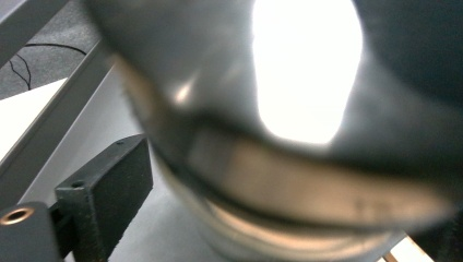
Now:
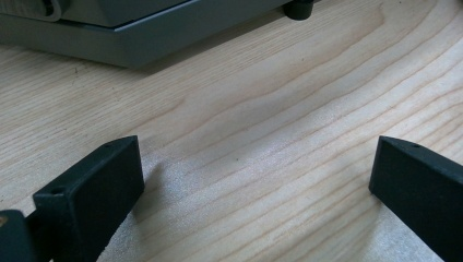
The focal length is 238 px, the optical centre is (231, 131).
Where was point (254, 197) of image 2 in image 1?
out of view
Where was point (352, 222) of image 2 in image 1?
out of view
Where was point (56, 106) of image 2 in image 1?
out of view
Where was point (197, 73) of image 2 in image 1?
out of view
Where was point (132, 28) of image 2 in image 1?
out of view
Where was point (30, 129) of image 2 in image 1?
out of view
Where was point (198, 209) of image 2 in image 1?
out of view
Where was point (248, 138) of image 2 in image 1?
out of view
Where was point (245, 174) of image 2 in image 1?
out of view
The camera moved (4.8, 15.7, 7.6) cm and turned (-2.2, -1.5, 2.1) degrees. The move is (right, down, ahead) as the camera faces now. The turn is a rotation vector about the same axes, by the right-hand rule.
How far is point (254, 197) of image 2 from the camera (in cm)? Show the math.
In image 1: out of view, so can't triangulate
Estimated depth ≈ 10.2 cm
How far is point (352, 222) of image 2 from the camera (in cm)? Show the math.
In image 1: out of view, so can't triangulate
Estimated depth ≈ 9.8 cm
